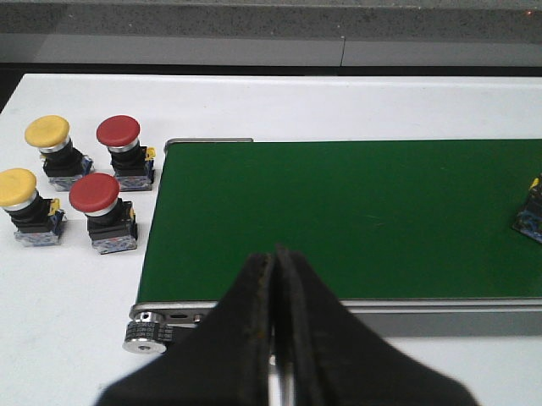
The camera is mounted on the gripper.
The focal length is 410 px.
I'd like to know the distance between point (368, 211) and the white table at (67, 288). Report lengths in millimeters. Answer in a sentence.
Measured point to point, point (368, 211) and the white table at (67, 288) are 260 mm apart.

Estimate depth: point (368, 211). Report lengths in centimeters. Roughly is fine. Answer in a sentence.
From the viewpoint of this photo, point (368, 211) is 33 cm away.

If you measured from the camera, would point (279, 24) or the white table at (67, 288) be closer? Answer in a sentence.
Of point (279, 24) and the white table at (67, 288), the lower depth value goes to the white table at (67, 288).

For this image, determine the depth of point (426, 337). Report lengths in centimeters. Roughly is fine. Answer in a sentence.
From where the picture was taken, point (426, 337) is about 33 cm away.

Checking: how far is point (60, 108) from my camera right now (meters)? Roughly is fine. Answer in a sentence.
The distance between the lens and point (60, 108) is 0.50 m.

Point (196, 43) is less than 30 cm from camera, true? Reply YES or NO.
NO

